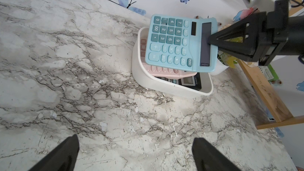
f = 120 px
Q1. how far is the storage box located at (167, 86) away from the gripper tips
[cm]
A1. 22

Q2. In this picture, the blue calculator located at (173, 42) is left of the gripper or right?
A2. right

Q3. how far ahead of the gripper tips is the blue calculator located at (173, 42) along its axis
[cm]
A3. 19

